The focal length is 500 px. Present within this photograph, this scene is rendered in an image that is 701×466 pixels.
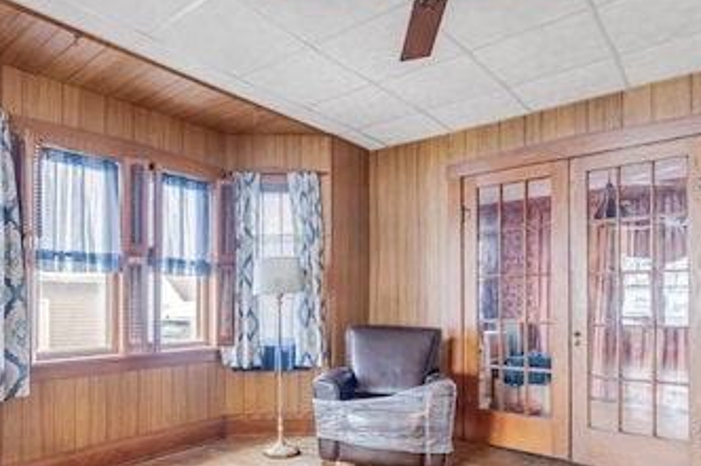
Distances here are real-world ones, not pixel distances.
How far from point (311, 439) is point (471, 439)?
4.43 ft

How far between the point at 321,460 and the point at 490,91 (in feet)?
9.25

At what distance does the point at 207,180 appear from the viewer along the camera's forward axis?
4.27 m

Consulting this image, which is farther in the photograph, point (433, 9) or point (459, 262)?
point (459, 262)

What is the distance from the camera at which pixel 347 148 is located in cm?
476

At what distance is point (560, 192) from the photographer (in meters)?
3.91

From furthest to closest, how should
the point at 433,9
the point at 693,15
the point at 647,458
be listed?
the point at 647,458, the point at 693,15, the point at 433,9

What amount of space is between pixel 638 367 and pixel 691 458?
62cm

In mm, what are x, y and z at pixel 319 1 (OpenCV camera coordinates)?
(-160, -1072, 2532)

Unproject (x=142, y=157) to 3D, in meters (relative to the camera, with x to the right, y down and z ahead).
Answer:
(-1.59, -0.55, 3.82)

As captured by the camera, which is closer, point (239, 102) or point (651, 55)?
point (651, 55)

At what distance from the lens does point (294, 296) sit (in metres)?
4.32

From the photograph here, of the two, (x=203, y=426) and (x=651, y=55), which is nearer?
(x=651, y=55)

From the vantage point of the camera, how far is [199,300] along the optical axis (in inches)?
165

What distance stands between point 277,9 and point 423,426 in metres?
2.55

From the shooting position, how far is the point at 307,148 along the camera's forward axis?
14.9 ft

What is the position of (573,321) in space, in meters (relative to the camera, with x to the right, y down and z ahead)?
(1.62, 0.68, 3.73)

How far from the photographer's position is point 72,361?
10.5 ft

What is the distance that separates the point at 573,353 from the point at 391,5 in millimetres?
2679

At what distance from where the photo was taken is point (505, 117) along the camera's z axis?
13.6 ft

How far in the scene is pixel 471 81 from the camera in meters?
3.48

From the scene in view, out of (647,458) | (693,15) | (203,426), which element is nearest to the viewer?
(693,15)

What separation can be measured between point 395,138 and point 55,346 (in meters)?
3.21
